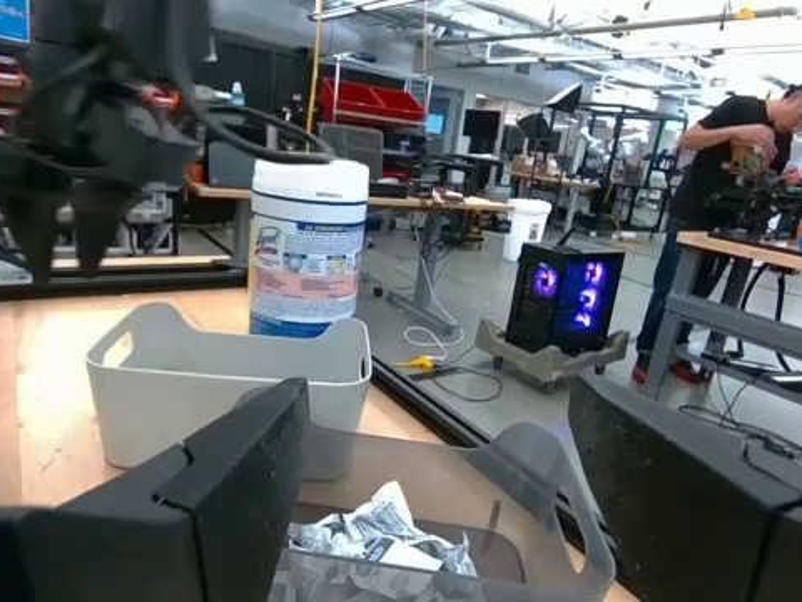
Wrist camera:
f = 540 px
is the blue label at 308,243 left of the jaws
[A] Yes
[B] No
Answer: A
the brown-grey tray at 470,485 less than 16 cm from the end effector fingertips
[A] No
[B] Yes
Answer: A
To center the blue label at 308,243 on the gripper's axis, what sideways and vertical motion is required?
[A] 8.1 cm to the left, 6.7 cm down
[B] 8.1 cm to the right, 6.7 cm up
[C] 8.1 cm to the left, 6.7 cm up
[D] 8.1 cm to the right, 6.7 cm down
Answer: A
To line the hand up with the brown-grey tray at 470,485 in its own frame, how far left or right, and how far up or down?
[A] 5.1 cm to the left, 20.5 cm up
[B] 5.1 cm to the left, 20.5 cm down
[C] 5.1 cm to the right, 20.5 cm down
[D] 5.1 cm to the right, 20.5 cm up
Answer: C
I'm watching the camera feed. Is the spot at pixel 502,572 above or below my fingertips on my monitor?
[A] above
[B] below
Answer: B
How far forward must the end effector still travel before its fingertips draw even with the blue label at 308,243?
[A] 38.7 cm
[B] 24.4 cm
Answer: A
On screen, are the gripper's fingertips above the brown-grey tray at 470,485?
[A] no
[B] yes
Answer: B
